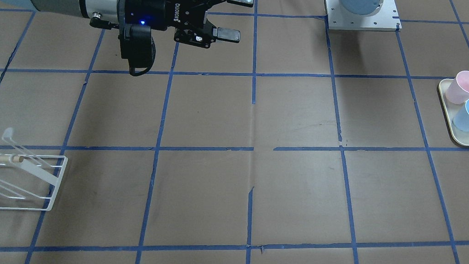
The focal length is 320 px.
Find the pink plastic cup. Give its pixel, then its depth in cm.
(465, 84), 93.7 cm
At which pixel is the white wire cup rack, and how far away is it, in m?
(14, 179), 0.780 m
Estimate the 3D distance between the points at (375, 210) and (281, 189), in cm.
23.6
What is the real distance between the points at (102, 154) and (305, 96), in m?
0.567
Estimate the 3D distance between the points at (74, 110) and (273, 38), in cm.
61.5
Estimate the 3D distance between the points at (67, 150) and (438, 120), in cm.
101.0
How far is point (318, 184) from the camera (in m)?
0.811
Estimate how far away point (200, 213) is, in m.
0.766
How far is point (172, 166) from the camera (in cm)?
82.2
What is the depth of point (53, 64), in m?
0.951
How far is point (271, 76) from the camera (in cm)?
96.0
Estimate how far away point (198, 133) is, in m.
0.868
